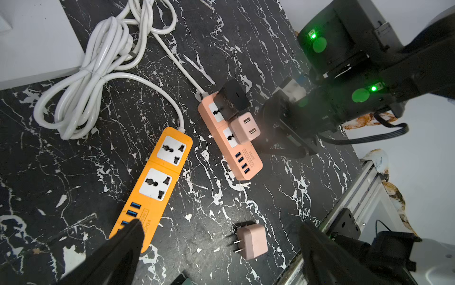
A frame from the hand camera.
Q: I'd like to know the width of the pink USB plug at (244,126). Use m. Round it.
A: 0.04
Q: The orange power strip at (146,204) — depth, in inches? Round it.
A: 8
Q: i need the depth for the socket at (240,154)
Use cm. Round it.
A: 28
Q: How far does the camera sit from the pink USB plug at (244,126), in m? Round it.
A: 0.24
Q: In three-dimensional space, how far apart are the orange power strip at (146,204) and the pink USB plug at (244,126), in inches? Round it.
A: 7
